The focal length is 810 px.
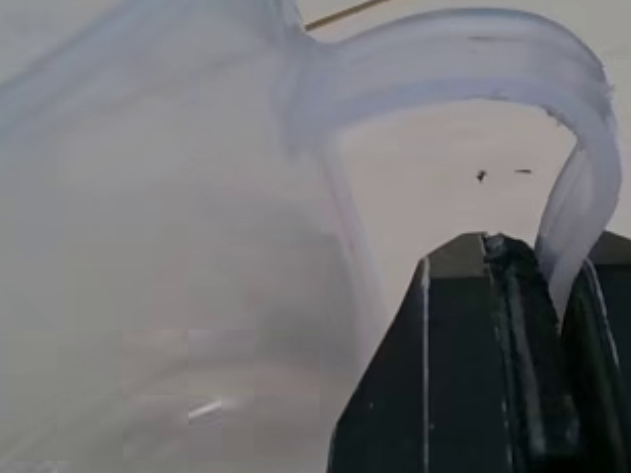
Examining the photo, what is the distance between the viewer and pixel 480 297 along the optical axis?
67 millimetres

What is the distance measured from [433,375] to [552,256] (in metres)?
0.018

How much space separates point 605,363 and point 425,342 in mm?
14

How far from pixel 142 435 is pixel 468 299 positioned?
0.099 meters

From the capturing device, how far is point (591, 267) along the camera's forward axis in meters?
0.067

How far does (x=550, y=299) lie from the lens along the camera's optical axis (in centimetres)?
6.8

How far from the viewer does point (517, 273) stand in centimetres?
7.1

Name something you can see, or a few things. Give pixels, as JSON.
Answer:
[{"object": "cup", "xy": [44, 216]}]

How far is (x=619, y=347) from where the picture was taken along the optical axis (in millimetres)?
59

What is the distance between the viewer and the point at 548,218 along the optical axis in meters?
0.074

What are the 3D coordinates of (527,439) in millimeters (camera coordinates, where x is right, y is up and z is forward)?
(15, -15, 57)

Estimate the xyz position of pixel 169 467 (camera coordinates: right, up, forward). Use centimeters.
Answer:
(-2.5, -4.1, 14.5)

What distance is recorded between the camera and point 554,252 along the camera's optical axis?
7.1 centimetres

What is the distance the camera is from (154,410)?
0.152 m
